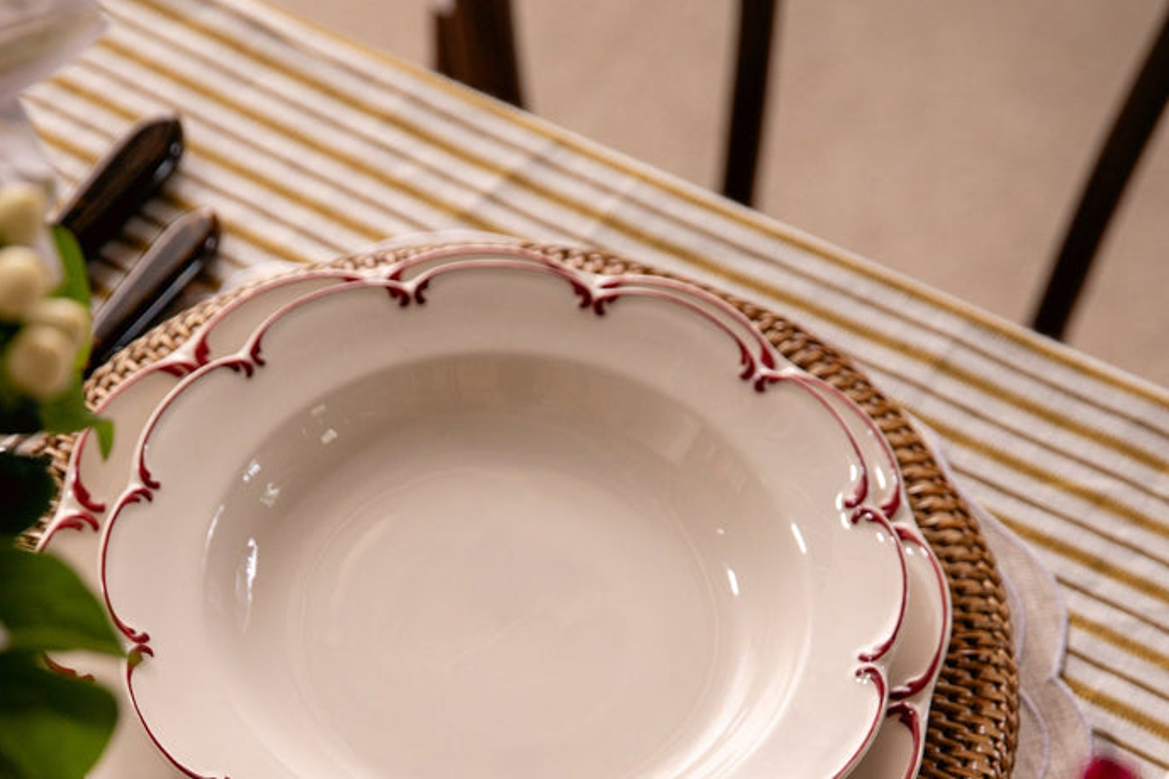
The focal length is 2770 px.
### Is pixel (375, 106) nearer the camera than the stacked plate at (497, 620) is? Write 1 for yes and 0 for no.
0

### how far away is pixel (591, 622) from the camera in this shot
I need it in inches.
35.8 inches.

### How far is the stacked plate at (497, 620) from pixel (375, 106)? I need it in inches.
12.0 inches.

### Pixel (302, 77) is how far from pixel (591, 622)? I need it in inches.
13.1 inches.

### depth from camera for pixel (302, 77)
I need it in inches.
44.1 inches.

### I want to know how far pixel (1045, 409) is from the camera. I need it in inches.
40.9 inches.

